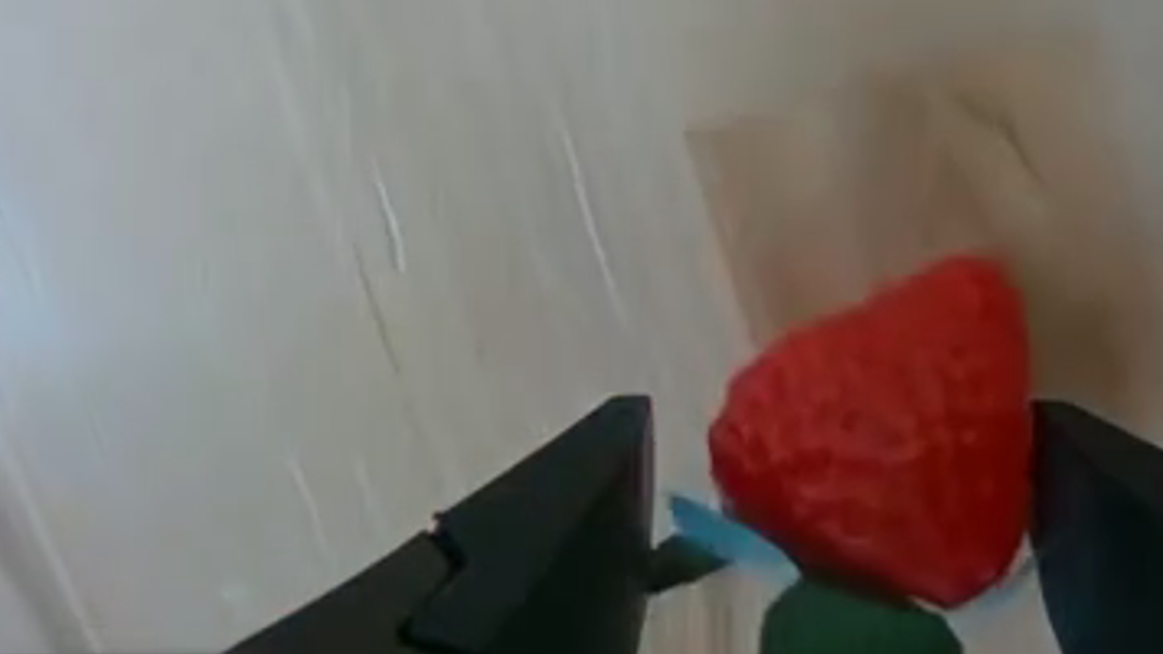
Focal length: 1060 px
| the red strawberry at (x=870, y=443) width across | 1.2 in |
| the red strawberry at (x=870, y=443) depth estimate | 3.9 in |
